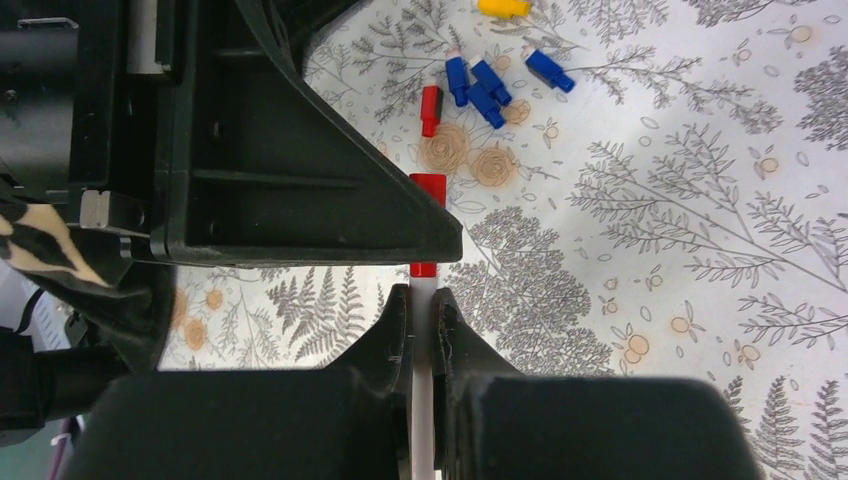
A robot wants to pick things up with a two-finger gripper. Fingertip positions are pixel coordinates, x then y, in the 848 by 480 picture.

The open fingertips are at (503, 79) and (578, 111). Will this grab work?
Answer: No

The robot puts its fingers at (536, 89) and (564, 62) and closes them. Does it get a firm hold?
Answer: Yes

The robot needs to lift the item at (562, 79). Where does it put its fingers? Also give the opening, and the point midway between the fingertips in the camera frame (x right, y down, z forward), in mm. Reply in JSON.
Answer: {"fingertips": [[532, 96], [570, 57]], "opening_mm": 33, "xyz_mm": [80, -109, 280]}

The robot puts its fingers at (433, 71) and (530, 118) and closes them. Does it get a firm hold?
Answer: Yes

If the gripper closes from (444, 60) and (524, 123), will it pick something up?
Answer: Yes

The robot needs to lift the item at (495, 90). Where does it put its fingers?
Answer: [[457, 125], [503, 57]]

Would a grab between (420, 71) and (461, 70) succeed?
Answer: No

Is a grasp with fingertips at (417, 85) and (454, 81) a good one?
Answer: No

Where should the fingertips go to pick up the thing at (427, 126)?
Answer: [[413, 114], [454, 113]]

